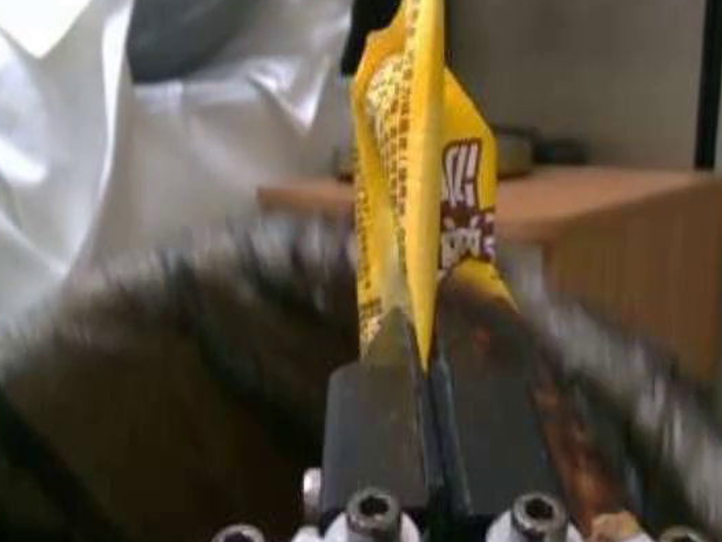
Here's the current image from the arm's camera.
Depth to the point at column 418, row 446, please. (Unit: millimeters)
It's roughly 103 mm from the lens.

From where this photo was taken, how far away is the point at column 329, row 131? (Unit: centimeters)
Roughly 80.9 cm from the viewpoint.

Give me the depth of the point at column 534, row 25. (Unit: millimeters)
It's roughly 837 mm from the lens.

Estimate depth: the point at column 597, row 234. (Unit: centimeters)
The camera is 50.8 cm from the point at column 597, row 234.

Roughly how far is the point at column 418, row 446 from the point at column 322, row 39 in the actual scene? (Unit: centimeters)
approx 76.9 cm

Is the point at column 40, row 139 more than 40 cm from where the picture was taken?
yes

